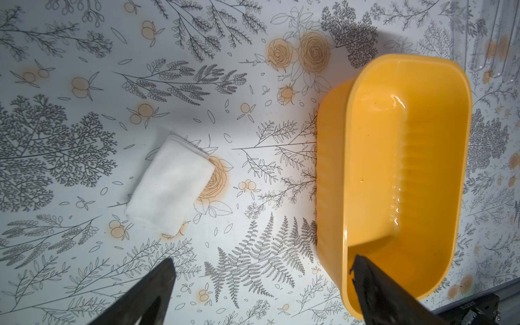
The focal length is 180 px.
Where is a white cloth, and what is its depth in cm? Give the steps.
Pixel: (169, 188)
Edge pixels: (145, 171), (194, 201)
Apparent size = √((194 − 145)² + (201 − 171)²) = 57 px
Actual size ≈ 5.0 cm
Depth = focal length × actual size / apparent size = 180 × 5.0 / 57 = 15.8 cm
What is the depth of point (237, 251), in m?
0.206
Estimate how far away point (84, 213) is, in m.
0.159
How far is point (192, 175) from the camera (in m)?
0.169
